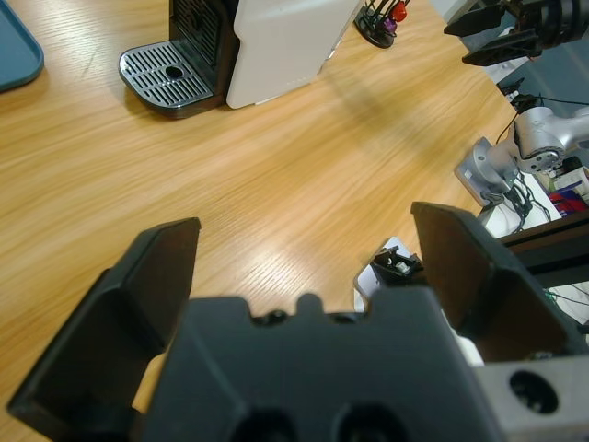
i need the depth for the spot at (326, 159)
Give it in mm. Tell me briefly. Roughly 405 mm from the viewpoint.
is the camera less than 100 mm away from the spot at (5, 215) no
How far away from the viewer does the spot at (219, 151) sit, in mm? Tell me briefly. 330 mm, roughly.
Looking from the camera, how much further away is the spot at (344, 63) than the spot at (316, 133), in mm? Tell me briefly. Just about 90 mm.
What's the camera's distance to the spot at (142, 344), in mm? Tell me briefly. Close to 83 mm.
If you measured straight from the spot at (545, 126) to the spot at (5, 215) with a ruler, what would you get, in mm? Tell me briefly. approx 742 mm
